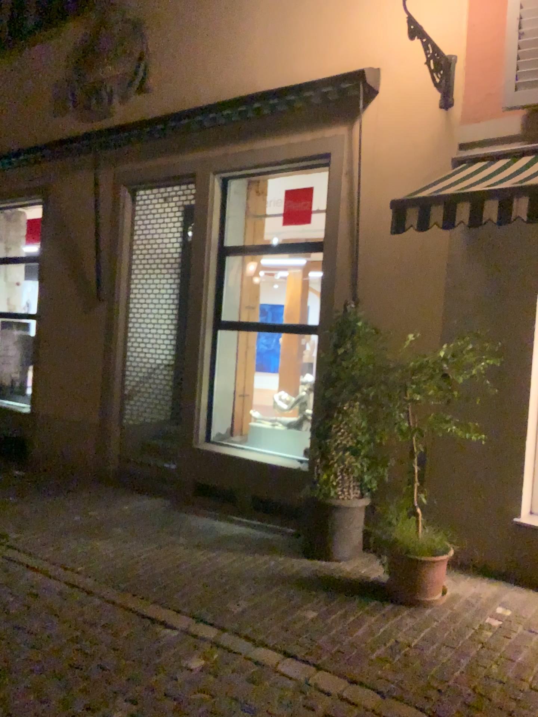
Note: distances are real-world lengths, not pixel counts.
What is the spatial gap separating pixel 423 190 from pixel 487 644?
2.87 meters

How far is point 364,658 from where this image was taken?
344 centimetres

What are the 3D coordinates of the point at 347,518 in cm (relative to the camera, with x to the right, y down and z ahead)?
(56, 118, 424)

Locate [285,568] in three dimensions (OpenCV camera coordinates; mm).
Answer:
(136, 1657, 4590)

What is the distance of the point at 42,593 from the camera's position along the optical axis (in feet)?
13.6

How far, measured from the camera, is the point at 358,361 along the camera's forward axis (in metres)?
4.43

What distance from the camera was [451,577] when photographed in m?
4.76

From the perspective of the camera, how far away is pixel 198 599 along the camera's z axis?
13.5ft

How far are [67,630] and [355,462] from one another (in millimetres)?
2105

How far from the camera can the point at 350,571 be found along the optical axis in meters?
4.33

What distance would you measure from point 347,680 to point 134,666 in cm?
115

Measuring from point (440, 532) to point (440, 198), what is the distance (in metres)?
2.32

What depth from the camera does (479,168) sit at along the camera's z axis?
4.25 metres

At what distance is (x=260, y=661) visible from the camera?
3.39m

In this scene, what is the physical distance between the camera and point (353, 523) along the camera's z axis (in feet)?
13.9

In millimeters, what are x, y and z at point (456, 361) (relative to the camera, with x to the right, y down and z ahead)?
(1229, 69, 3930)
